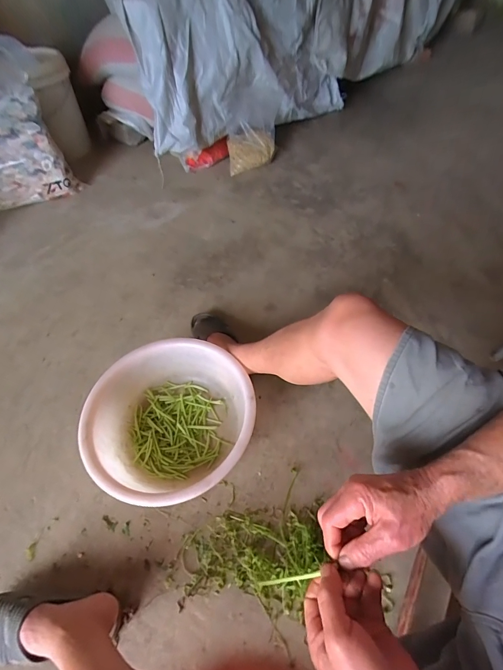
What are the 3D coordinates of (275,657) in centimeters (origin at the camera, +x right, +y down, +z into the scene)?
(4.1, 55.6, 58.7)

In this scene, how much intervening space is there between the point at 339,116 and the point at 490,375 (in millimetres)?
2492

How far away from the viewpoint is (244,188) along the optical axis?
1.59 m

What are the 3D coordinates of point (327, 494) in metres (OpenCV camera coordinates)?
(0.164, 0.345, 0.737)

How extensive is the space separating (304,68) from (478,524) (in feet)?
8.36

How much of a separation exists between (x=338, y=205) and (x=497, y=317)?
764 millimetres

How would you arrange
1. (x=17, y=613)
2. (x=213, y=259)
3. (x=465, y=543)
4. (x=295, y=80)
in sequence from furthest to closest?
(x=295, y=80) → (x=213, y=259) → (x=17, y=613) → (x=465, y=543)

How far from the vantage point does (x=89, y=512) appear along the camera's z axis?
0.74m

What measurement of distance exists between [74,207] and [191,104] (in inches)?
26.78

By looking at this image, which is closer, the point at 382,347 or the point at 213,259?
the point at 382,347

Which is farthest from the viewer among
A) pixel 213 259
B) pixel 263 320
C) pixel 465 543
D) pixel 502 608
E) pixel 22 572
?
pixel 213 259

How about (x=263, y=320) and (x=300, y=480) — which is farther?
(x=263, y=320)

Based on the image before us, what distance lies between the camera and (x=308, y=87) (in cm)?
217.9

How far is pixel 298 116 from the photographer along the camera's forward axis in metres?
2.18

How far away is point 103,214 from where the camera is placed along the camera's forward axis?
1.48 m

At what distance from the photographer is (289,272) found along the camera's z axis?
1172mm

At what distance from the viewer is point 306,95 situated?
2.17 m

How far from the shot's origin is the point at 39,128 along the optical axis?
1.37 m

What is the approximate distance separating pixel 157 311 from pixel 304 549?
0.76 m

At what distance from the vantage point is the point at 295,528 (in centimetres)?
69.7

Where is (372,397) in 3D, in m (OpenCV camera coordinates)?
(0.168, 0.086, 0.471)

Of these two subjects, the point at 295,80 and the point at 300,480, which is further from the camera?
the point at 295,80

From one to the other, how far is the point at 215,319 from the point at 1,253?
37.99 inches
